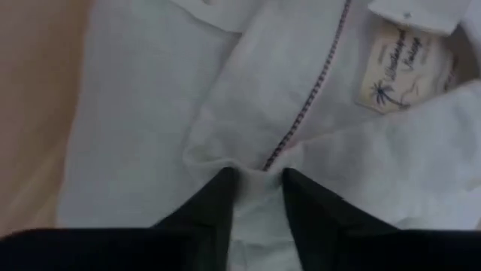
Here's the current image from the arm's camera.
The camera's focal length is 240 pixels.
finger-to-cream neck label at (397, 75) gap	79 millimetres
